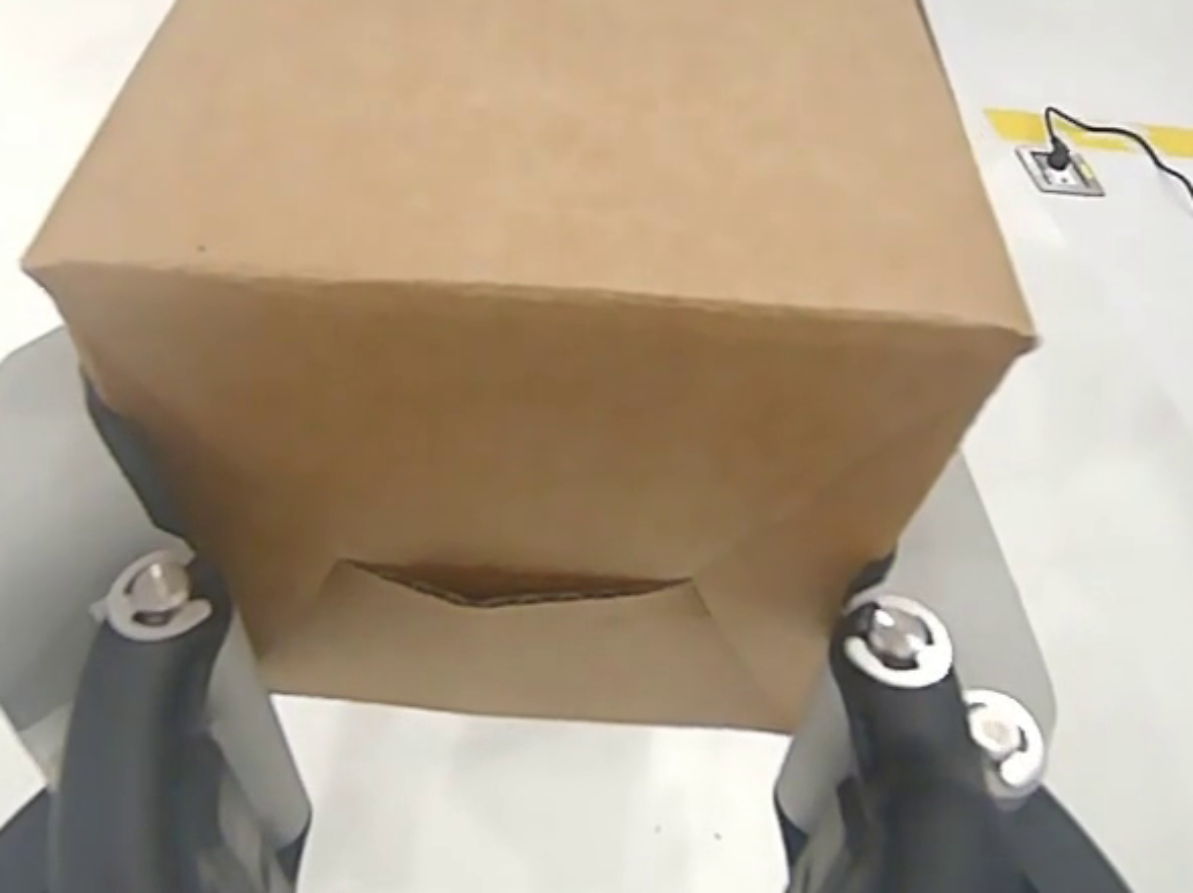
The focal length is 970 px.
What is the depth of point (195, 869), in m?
0.072
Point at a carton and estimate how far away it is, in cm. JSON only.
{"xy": [527, 118], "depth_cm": 8.9}
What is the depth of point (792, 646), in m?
0.111
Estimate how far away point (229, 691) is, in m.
0.090
